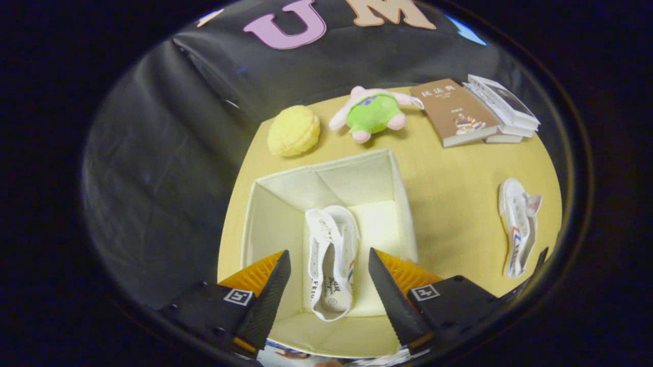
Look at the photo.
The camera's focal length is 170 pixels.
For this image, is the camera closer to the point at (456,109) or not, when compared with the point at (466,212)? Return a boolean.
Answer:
false
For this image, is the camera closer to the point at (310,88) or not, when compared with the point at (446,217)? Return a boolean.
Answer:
false
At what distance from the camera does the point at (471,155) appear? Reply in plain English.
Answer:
About 28 cm from the camera.
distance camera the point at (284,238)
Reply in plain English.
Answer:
Around 27 cm.
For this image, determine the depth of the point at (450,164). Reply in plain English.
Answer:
Around 30 cm.
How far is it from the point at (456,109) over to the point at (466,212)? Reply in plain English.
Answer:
Approximately 29 cm.
